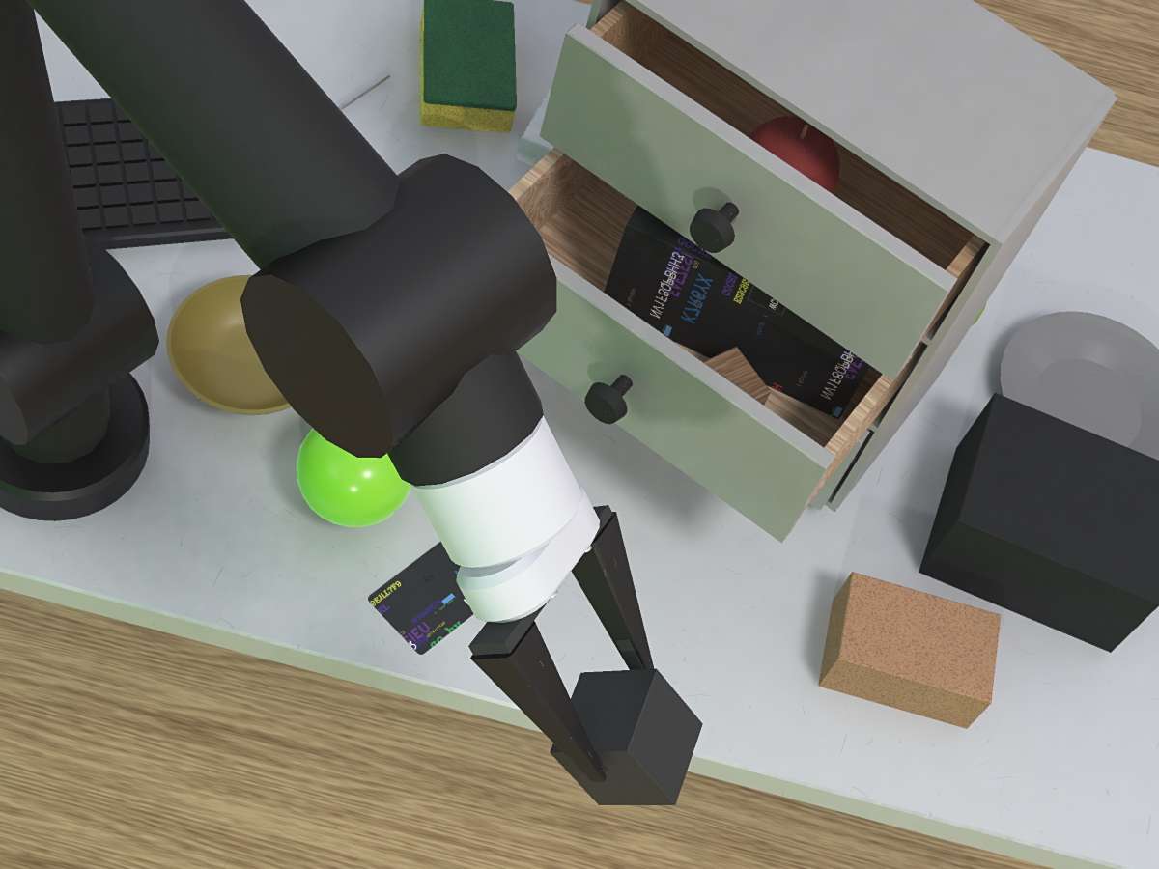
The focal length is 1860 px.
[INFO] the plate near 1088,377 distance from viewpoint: 1.43m
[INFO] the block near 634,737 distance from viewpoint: 0.86m
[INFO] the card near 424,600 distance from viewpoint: 1.23m
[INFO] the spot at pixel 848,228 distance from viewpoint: 1.06m
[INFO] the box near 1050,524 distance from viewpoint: 1.26m
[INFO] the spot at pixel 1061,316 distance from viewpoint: 1.43m
